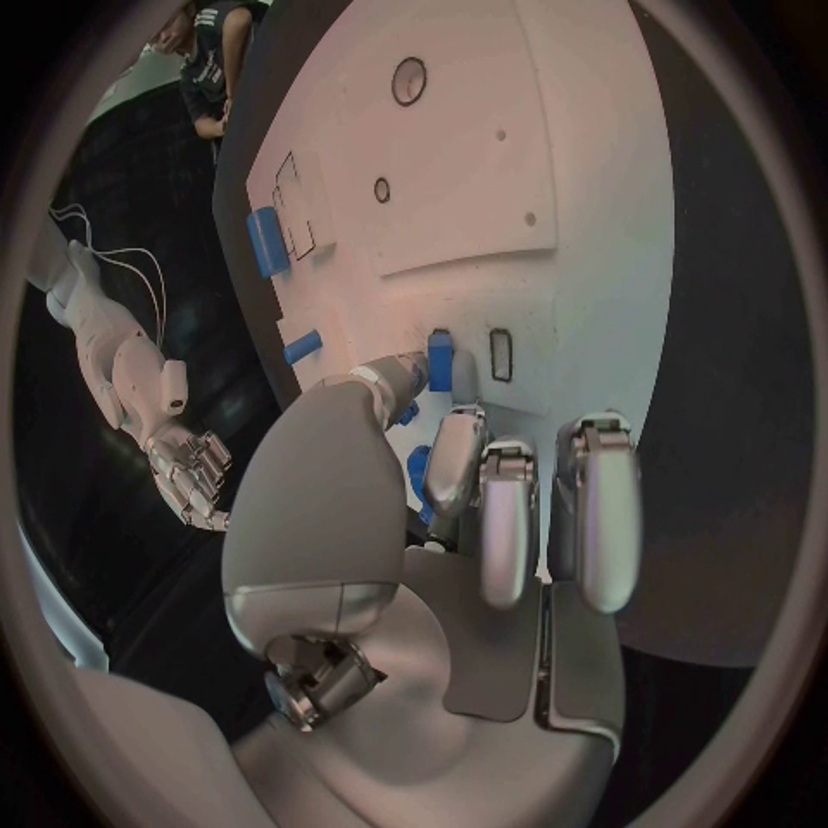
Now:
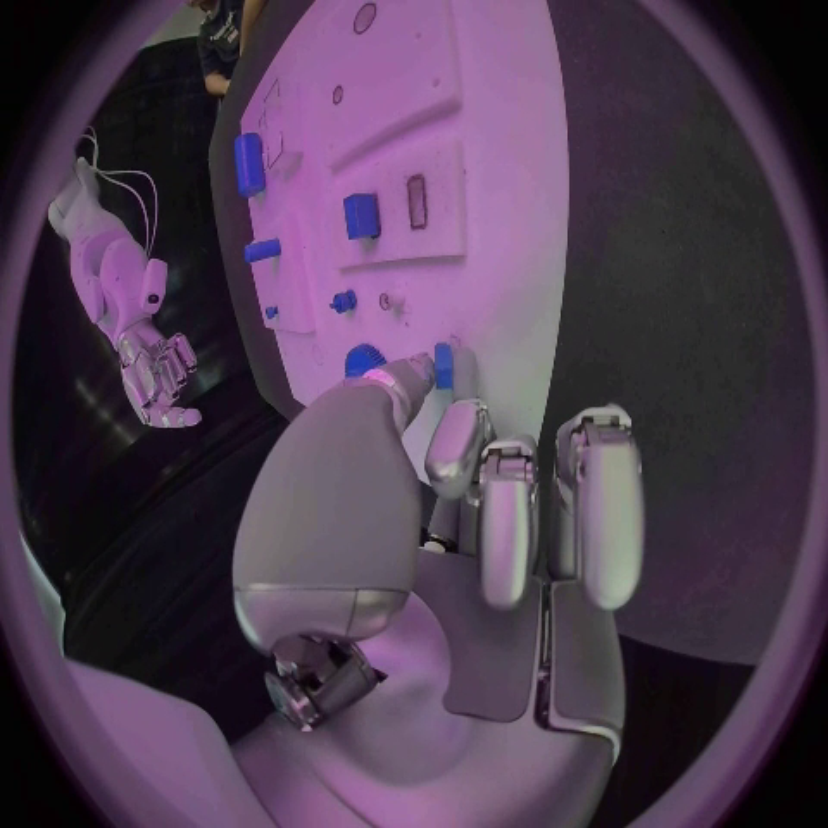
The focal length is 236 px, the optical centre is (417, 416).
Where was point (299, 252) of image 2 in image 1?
[343, 348]
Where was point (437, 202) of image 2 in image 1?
[525, 362]
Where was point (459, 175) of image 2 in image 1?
[553, 339]
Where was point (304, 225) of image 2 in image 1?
[348, 323]
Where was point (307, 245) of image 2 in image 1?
[354, 344]
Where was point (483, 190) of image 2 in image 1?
[576, 358]
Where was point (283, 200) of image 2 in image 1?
[316, 288]
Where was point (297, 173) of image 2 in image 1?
[333, 265]
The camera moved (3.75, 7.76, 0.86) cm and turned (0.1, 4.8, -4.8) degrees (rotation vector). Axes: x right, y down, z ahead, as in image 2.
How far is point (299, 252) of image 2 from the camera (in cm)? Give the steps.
Same point in image 1: (343, 348)
Lens distortion: too large to triangulate
Depth by eye ≈ 20.6 cm
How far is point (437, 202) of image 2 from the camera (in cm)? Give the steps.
Same point in image 1: (525, 362)
Lens distortion: too large to triangulate
Depth by eye ≈ 11.1 cm
